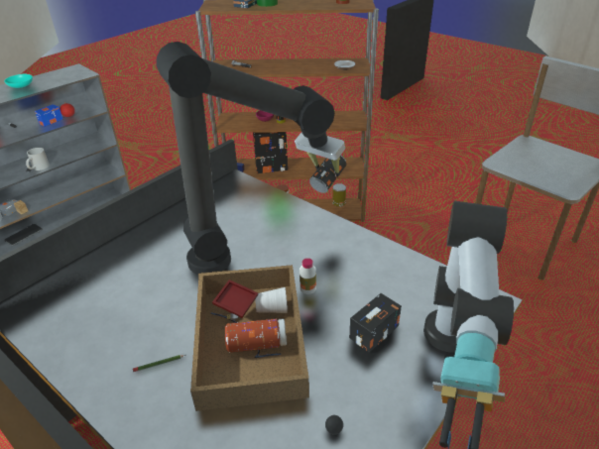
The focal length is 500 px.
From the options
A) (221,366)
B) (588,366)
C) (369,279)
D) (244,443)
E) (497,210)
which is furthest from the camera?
(588,366)

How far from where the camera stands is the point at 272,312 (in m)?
1.348

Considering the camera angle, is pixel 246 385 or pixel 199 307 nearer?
pixel 246 385

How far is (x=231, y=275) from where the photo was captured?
1401mm

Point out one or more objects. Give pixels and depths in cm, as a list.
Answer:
- ball (334,424): 106.5 cm
- tray (235,298): 133.0 cm
- can (326,174): 153.0 cm
- box (375,322): 123.4 cm

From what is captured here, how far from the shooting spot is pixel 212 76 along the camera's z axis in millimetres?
1194

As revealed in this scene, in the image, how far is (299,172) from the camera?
2.588 metres

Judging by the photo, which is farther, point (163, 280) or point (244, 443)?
point (163, 280)

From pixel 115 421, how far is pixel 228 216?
0.783 m

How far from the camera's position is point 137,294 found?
1.445m

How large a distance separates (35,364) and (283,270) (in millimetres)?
664

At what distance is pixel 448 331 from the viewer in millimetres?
1240

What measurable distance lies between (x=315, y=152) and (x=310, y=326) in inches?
19.71

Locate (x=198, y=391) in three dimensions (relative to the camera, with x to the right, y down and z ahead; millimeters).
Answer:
(-219, 363, 1100)

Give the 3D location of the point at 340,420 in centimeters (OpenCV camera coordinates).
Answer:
(8.9, 42.1, 107.4)

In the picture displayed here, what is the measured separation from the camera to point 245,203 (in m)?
1.795

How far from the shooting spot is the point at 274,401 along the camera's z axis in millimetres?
1155

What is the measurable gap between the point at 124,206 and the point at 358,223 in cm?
137.6
